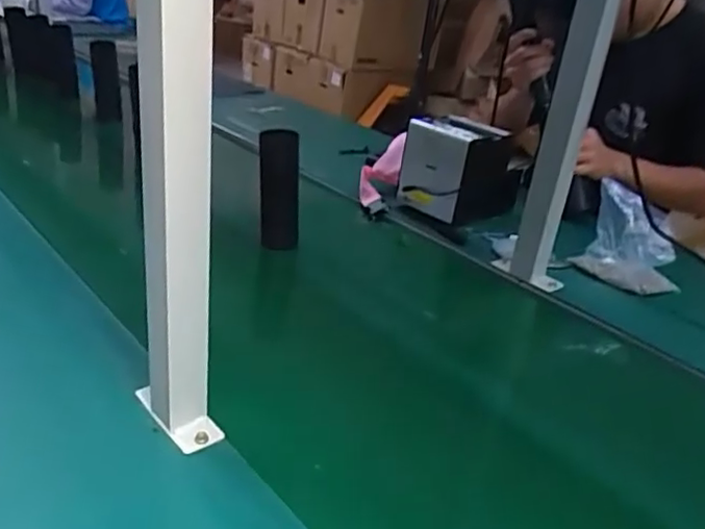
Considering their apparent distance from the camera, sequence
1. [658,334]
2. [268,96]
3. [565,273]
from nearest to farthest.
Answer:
[658,334]
[565,273]
[268,96]

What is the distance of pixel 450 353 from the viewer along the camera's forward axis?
3.563 feet

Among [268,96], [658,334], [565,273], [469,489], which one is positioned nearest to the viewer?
[658,334]

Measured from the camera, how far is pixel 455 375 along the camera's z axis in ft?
3.602

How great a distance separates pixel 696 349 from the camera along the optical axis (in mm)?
823

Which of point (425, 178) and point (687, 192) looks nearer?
point (425, 178)

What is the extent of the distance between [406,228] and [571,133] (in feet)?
1.053

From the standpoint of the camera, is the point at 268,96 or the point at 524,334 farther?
the point at 268,96

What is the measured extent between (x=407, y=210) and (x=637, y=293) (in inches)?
14.90

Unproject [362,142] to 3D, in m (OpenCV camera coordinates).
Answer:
(0.023, -0.274, 1.428)

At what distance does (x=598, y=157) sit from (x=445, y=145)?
12.18 inches

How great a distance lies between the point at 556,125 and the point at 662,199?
474 mm

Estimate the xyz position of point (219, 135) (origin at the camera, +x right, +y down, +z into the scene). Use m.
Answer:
(-0.301, -0.290, 1.426)

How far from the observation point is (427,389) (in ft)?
3.691

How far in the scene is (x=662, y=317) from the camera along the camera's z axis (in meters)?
0.882

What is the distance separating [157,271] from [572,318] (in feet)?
2.040

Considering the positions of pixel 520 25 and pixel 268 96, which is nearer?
pixel 520 25

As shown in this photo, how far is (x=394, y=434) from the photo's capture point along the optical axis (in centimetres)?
115.0

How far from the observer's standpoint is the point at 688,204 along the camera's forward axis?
121.9 cm

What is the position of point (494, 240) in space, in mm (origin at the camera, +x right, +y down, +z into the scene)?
(229, -40, 1043)

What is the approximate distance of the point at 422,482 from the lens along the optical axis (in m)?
1.112

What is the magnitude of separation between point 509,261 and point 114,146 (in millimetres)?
1026

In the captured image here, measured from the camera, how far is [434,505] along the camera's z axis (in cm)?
108.7
